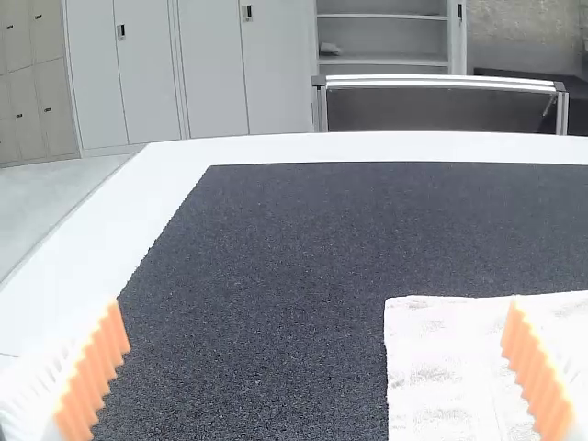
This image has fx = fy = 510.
Estimate the depth separation of the point at (515, 96) relative to the towel at (441, 387). Answer in inches. -> about 40.7 inches
Which of the point at (220, 73) and the point at (493, 91) is the camera farther from? -> the point at (220, 73)
I want to know how far the point at (235, 213) is from the camera. Answer in inches. -> about 27.5 inches
What's the distance to the point at (302, 387) from the camera position? Answer in inches. -> about 15.2 inches
Is the distance from the camera to the point at (546, 292) smaller than the distance from the camera to the point at (317, 27)? Answer yes or no. -> yes
What's the length of the vector from the towel at (441, 387) to the point at (546, 292)? Answer in inches. -> about 7.4 inches
